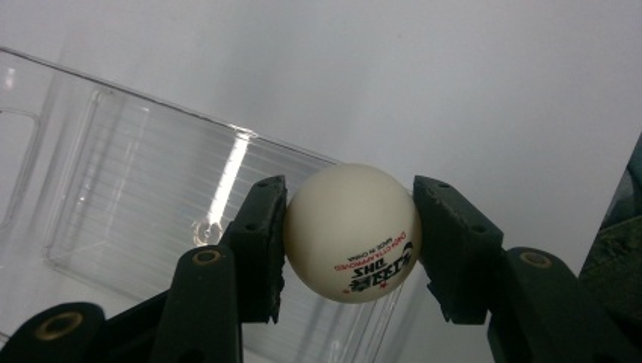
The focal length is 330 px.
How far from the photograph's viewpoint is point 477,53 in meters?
0.229

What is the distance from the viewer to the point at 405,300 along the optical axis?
0.241m

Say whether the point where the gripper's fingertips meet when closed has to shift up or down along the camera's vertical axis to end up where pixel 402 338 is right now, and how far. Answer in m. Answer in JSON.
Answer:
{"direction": "down", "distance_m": 0.109}

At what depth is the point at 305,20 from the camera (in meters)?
0.242

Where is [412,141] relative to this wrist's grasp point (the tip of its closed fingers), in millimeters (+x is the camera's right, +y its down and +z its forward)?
(56, -36, 123)

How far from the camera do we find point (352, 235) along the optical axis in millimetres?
78

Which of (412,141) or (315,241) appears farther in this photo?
(412,141)

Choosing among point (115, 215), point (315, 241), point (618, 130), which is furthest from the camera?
point (115, 215)

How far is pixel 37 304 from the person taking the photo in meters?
0.276

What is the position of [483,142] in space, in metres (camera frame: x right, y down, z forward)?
(0.115, -0.027, 0.231)

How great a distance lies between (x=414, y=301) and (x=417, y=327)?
0.064 ft

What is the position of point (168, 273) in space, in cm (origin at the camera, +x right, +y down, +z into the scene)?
(-12.1, 7.2, 25.9)

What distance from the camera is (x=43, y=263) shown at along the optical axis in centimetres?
27.4

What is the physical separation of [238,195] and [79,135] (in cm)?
14.3

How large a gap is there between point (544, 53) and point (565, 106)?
3.9 cm

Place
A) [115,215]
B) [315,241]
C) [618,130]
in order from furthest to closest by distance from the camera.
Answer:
[115,215] → [618,130] → [315,241]

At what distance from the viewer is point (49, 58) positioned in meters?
0.267

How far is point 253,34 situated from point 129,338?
0.766 ft

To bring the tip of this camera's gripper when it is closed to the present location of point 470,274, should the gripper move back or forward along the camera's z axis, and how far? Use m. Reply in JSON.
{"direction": "back", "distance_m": 0.042}

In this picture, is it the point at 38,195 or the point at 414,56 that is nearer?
the point at 414,56

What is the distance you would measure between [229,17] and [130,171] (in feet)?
0.469

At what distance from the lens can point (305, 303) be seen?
24.7cm

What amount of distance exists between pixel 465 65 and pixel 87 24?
29.5cm

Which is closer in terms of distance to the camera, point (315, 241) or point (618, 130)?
point (315, 241)

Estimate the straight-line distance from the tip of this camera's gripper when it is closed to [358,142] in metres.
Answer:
0.133

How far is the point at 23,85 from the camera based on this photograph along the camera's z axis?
0.271 meters

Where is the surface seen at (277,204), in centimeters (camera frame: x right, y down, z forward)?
(-1.2, 0.6, 9.1)
